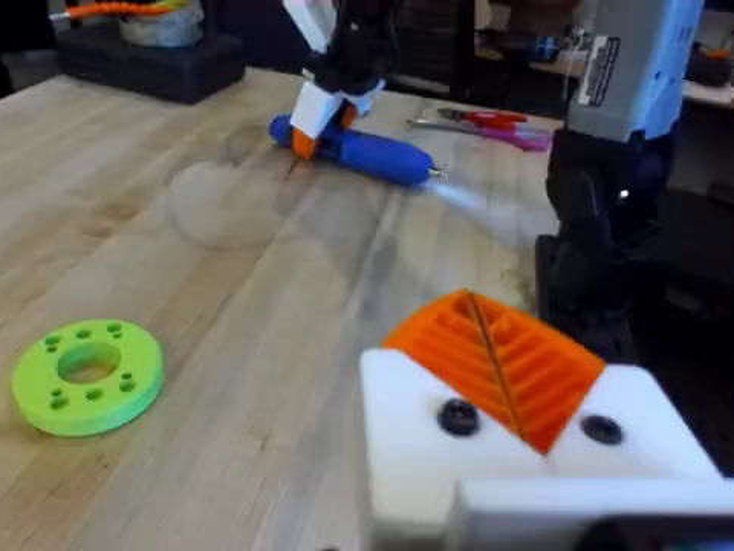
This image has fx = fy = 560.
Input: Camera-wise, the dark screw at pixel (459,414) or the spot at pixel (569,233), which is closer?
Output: dark screw at pixel (459,414)
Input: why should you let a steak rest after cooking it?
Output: resting helps the meat hold on to its juices when you cut it.
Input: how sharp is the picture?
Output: it's a bit soft and blurry overall.
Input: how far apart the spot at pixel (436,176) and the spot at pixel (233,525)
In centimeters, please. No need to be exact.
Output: 48
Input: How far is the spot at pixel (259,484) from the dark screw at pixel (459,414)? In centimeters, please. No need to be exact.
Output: 23
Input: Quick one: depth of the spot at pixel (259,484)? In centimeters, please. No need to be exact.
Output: 31
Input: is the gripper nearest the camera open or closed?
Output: it looks closed, with its orange finger pads pressed together.
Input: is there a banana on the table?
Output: no, there isn't one
